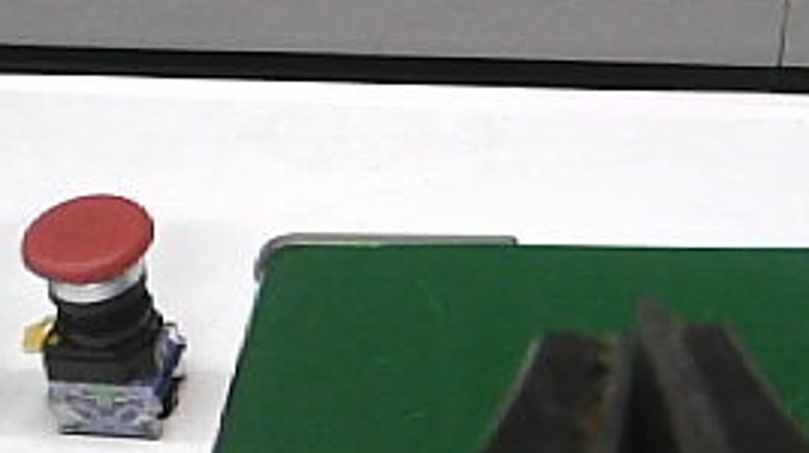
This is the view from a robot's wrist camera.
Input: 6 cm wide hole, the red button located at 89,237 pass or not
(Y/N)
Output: Y
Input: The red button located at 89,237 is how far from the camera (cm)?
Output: That's 45.2 cm.
